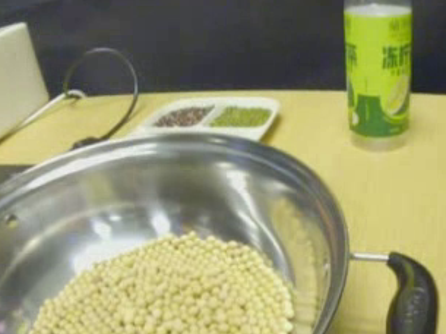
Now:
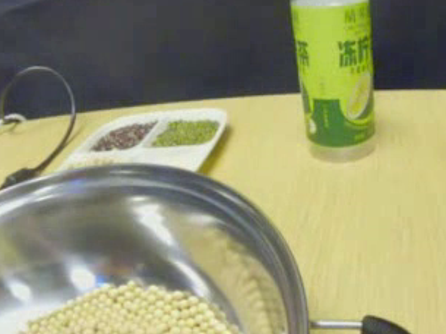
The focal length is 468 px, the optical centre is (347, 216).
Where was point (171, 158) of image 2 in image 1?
[237, 134]
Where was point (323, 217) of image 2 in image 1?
[359, 196]
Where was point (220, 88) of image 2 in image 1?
[272, 81]
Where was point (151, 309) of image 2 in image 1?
[208, 256]
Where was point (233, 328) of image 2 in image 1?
[279, 272]
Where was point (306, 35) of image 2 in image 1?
[355, 39]
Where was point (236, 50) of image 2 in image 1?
[289, 48]
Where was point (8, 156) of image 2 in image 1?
[70, 126]
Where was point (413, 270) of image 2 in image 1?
[431, 242]
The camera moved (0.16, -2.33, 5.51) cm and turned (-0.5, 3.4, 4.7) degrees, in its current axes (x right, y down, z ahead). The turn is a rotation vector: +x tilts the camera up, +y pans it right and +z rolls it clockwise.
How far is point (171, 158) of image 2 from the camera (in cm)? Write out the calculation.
Same point in image 1: (237, 134)
Lens distortion: too large to triangulate
Estimated depth ≈ 40.2 cm
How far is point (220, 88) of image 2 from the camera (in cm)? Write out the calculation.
Same point in image 1: (272, 81)
Lens distortion: too large to triangulate
Estimated depth ≈ 64.9 cm
